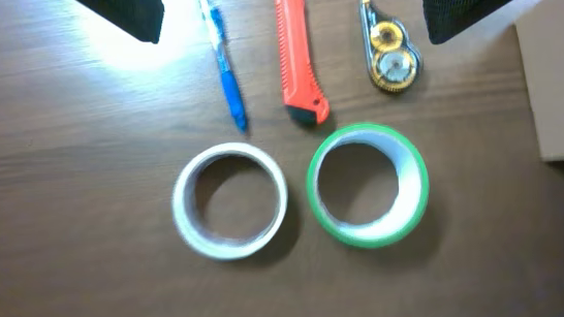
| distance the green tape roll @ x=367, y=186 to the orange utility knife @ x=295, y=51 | 135 millimeters |
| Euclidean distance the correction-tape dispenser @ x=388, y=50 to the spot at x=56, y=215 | 329 millimeters |
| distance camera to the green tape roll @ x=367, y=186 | 293 millimeters |
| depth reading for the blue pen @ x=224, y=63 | 304 millimeters |
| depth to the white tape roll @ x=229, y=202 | 297 millimeters |
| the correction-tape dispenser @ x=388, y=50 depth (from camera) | 293 millimeters |
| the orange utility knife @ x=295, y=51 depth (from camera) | 295 millimeters |
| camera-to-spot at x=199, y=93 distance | 307 millimeters |
